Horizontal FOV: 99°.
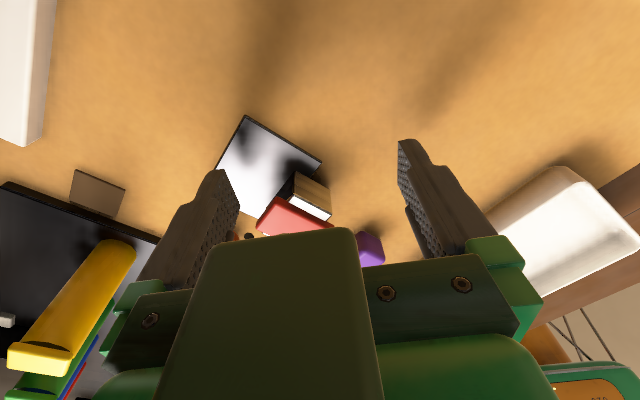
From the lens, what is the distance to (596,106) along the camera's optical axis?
163mm

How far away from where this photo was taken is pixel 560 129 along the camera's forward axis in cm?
17.2

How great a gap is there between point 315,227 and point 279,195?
3.4 centimetres

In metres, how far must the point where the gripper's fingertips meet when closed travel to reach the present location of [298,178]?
0.019

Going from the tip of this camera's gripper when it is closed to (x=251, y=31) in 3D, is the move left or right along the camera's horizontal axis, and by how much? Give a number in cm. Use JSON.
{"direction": "left", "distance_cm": 3.0}

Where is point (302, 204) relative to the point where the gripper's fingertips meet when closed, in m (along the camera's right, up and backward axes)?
(-0.007, -0.017, -0.006)

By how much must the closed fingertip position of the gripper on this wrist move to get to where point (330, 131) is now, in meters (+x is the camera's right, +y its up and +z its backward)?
(0.010, 0.028, -0.010)

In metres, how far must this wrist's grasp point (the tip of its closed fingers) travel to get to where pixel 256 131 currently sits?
0.043

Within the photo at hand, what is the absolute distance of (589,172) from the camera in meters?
0.193

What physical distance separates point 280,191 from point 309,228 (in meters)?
0.034

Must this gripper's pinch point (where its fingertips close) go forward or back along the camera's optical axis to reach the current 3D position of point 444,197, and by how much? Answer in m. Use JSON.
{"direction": "back", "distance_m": 0.054}

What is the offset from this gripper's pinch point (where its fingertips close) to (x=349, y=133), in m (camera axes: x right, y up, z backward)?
(0.022, 0.027, -0.011)

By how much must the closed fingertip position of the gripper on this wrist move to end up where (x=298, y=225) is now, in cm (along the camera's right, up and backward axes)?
(-0.9, -2.9, -0.9)

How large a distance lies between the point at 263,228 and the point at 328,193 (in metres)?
0.049

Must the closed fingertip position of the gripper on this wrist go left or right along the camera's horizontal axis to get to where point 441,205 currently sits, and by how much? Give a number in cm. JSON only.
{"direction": "right", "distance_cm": 4.9}

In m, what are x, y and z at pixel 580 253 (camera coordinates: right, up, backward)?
(0.224, -0.046, -0.237)

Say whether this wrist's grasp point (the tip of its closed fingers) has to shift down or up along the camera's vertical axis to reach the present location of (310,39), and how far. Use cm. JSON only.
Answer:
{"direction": "up", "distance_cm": 6.6}

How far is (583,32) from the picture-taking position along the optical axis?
0.139 metres

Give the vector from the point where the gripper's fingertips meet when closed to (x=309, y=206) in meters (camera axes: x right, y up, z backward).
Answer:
(-0.002, -0.018, -0.008)

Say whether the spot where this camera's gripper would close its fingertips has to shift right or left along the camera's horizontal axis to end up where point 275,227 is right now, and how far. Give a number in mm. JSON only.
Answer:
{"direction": "left", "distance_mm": 23}
